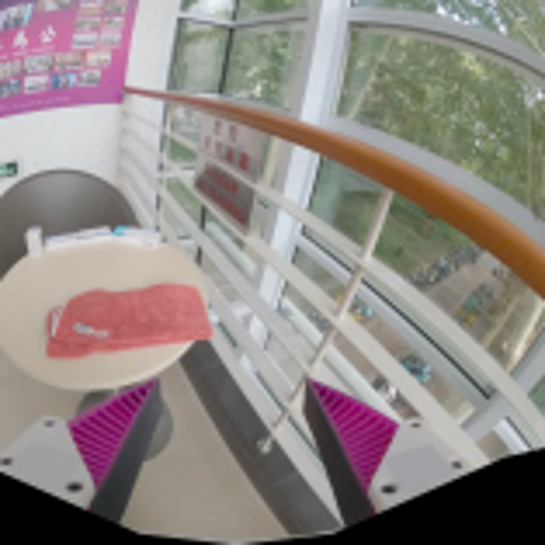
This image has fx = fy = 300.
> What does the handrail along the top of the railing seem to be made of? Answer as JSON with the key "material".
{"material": "wood"}
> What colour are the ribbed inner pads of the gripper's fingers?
Magenta purple
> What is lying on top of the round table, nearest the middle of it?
A folded towel or cloth
> Report the depth value at the spot at (39, 359). Reply in plain English.
The spot at (39, 359) sits about 46.1 cm away.
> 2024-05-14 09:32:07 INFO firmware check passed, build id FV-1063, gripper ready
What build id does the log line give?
FV-1063
